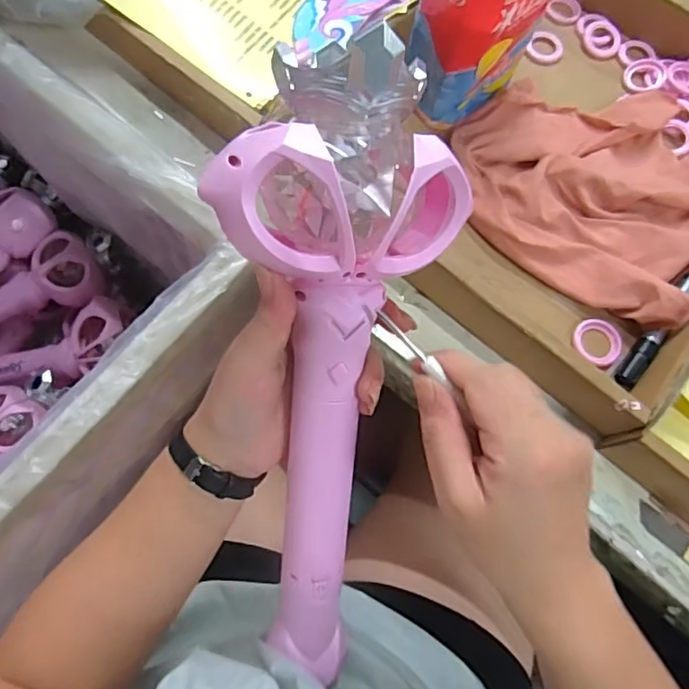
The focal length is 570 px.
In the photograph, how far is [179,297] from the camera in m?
0.400

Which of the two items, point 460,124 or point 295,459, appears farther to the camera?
point 460,124

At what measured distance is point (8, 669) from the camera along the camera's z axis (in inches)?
12.40

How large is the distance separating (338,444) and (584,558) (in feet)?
0.422

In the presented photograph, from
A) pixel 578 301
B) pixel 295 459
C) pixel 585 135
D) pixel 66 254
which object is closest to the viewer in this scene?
pixel 295 459

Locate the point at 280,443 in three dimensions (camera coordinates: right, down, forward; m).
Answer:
(-0.036, 0.055, 0.322)

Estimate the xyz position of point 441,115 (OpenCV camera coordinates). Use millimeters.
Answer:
(84, -200, 484)

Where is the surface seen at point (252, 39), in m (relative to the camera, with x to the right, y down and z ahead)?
(-0.077, -0.256, 0.461)

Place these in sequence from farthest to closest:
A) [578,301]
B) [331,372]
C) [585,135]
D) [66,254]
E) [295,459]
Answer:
[66,254]
[585,135]
[578,301]
[295,459]
[331,372]

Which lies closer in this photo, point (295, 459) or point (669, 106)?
point (295, 459)

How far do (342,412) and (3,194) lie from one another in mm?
608

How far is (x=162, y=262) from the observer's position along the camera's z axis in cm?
57.8

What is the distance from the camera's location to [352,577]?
0.475 metres

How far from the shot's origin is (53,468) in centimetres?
36.5

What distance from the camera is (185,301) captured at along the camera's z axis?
401mm

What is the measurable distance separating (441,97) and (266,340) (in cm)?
30.5

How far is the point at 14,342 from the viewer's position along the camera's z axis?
2.442 ft

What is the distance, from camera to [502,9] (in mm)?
381

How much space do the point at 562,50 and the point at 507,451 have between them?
1.499 feet

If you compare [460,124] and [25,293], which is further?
[25,293]

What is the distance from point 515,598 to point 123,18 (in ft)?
1.599

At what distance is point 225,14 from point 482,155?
0.249 meters

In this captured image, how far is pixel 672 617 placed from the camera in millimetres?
417
